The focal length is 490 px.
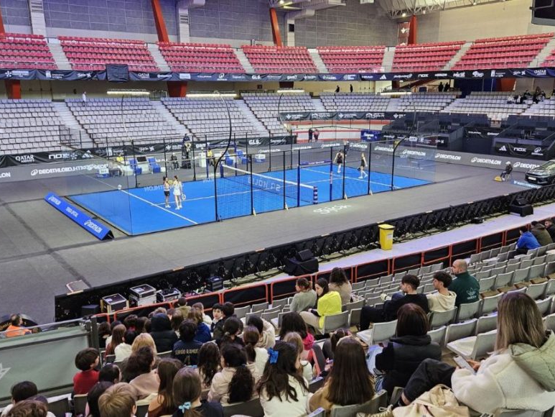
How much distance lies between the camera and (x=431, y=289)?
10234 millimetres

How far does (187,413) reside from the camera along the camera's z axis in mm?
3846

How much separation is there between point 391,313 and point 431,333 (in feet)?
2.21

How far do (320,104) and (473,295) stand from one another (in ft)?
151

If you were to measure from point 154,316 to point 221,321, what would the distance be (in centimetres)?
100

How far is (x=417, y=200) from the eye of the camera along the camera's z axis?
2406cm

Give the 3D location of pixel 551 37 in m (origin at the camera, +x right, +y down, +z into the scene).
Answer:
(24.62, -15.41, 43.49)

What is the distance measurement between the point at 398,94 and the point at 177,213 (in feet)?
124

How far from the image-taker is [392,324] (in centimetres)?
679

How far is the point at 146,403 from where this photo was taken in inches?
200

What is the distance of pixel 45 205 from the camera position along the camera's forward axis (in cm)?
2401

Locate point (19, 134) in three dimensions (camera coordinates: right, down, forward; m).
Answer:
(-17.21, -4.96, 33.40)

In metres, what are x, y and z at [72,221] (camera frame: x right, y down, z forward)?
(-8.77, 0.54, 21.35)

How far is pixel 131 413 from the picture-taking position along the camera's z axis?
12.2 ft

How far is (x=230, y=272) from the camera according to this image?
570 inches

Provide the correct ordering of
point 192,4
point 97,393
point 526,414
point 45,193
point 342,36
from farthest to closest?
point 342,36
point 192,4
point 45,193
point 97,393
point 526,414

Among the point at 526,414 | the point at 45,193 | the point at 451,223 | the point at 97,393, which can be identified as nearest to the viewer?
the point at 526,414

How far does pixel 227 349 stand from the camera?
492cm

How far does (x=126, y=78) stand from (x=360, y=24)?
105 ft

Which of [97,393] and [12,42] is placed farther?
[12,42]

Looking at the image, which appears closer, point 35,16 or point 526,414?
point 526,414

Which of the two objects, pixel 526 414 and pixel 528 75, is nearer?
pixel 526 414

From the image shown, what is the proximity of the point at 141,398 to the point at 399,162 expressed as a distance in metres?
25.4
